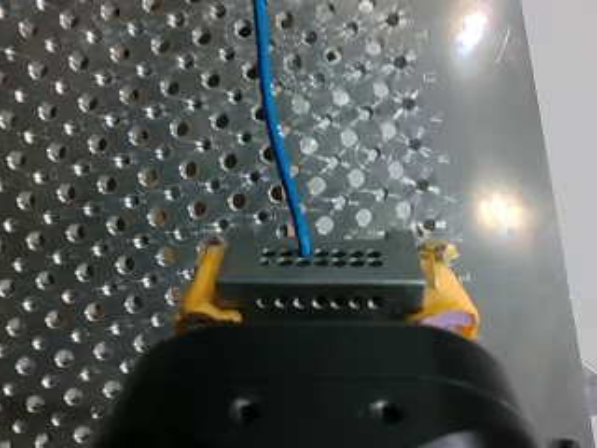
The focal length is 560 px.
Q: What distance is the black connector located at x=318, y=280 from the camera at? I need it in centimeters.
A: Depth: 11.1cm.
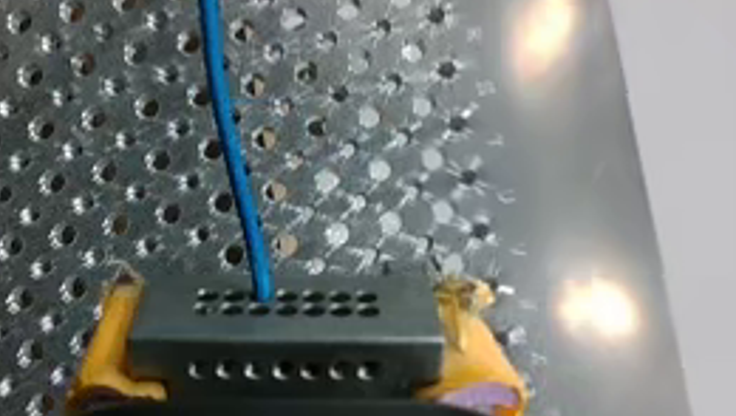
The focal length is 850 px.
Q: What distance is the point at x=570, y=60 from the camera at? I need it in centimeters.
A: Depth: 33.3cm.
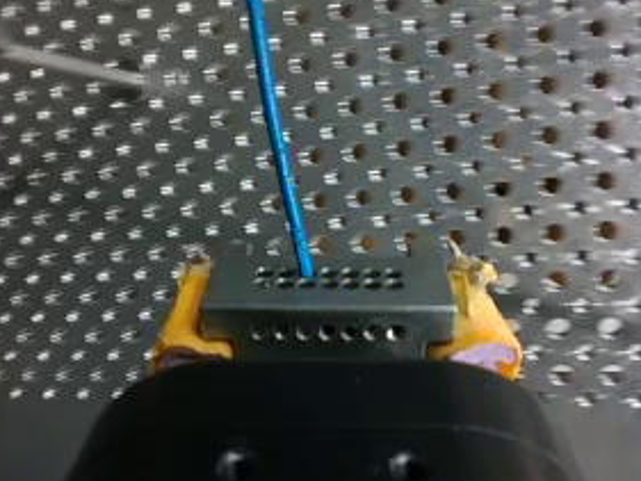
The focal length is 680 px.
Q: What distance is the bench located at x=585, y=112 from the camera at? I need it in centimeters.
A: Depth: 28.0cm.
